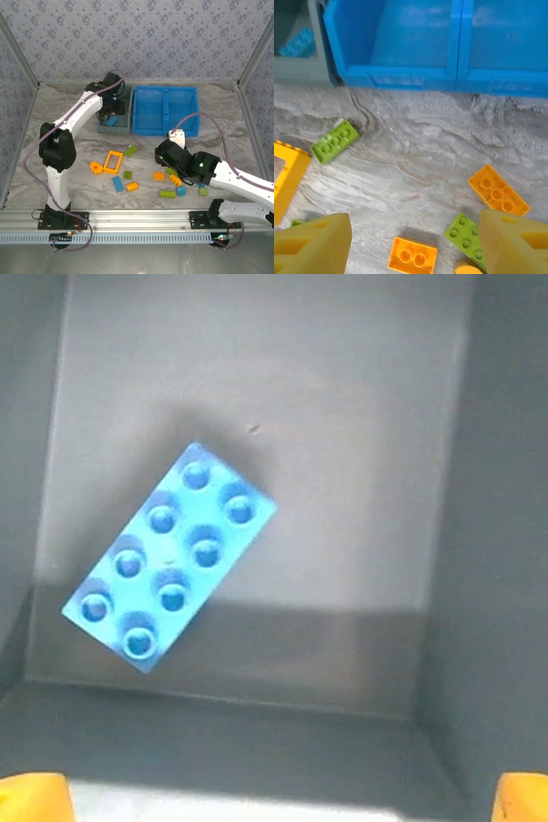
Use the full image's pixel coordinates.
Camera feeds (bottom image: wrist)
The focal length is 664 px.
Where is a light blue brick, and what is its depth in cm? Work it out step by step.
Location: (171, 556)
Edge pixels: (103, 645), (237, 471)
Apparent size = sqrt((237 - 103)^2 + (645 - 471)^2) = 220 px
Real size: about 6.4 cm
Distance = focal length * real size / apparent size = 664 * 6.4 / 220 = 19.3 cm
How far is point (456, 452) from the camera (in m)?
0.210
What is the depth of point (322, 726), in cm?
20.8
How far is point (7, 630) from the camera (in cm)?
18.8
